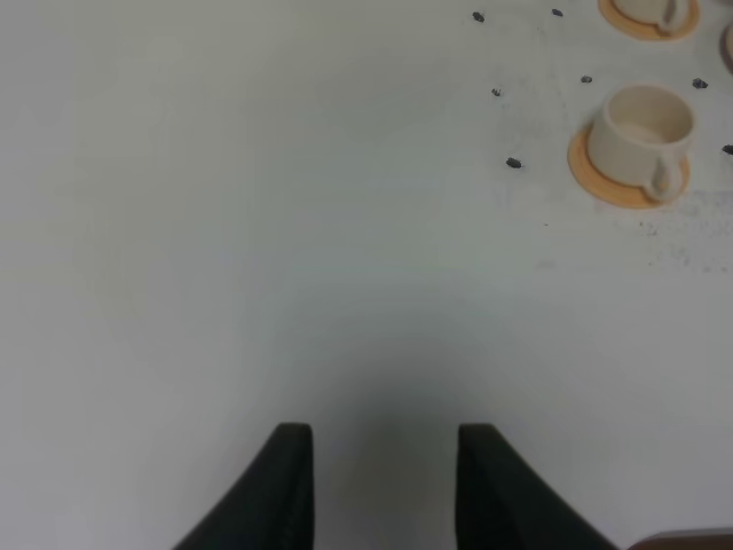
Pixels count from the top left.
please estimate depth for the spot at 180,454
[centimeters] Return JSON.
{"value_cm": 25.2}

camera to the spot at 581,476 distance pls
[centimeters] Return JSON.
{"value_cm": 25.3}

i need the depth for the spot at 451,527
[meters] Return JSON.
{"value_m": 0.241}

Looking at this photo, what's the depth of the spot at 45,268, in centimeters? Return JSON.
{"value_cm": 29.8}

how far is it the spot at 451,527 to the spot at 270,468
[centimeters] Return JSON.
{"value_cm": 15.8}

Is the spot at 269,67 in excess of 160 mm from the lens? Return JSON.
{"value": true}

